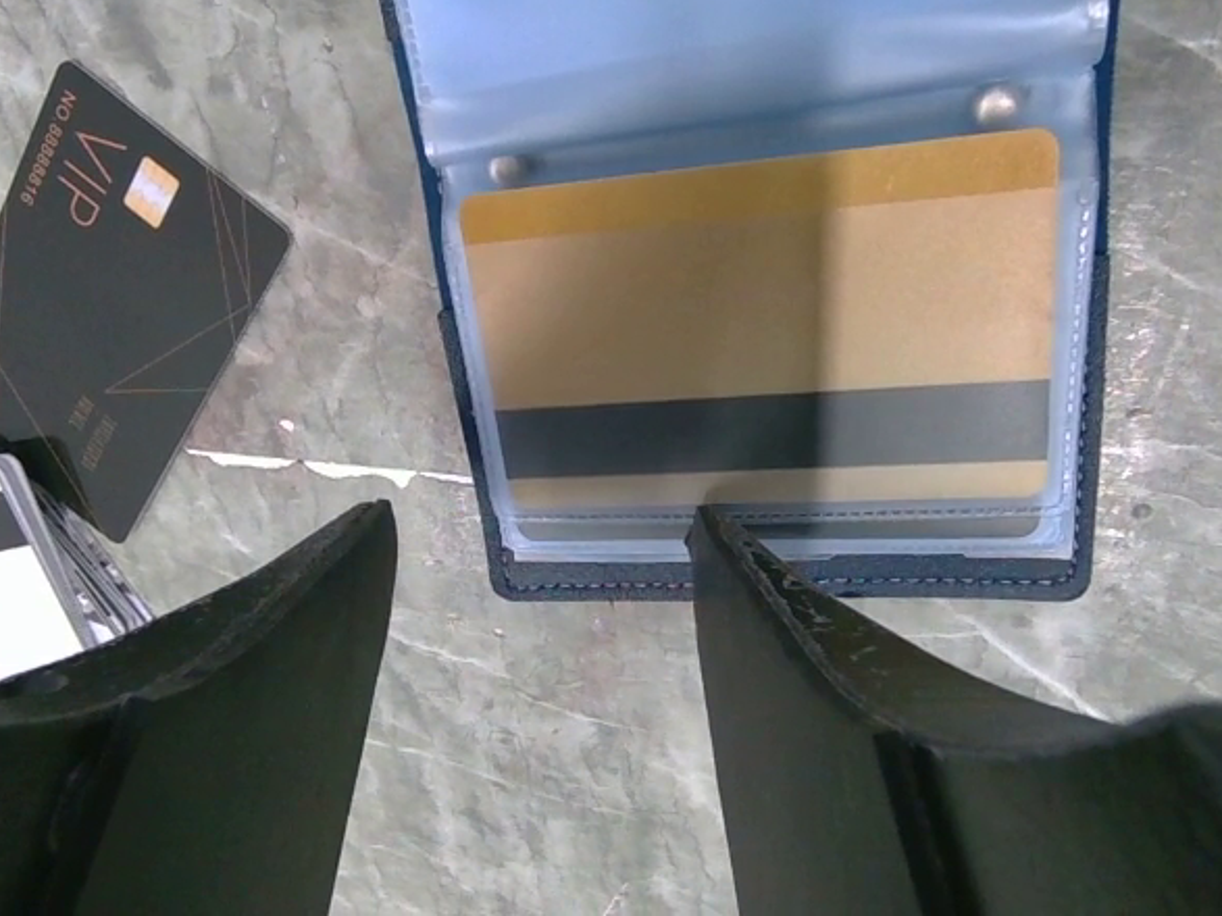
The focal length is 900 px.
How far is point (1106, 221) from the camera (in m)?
0.13
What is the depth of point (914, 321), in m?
0.13
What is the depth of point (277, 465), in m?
0.18
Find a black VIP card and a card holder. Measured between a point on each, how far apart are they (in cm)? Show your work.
Black VIP card: at (136, 250), depth ≈ 17.2 cm
Card holder: at (681, 150), depth ≈ 12.9 cm
Offset across the image ≈ 10.0 cm
Depth offset = 17.2 - 12.9 = 4.3 cm
Straight-line distance = sqrt(offset across the image^2 + depth offset^2) = sqrt(10.0^2 + 4.3^2) = 10.9 cm
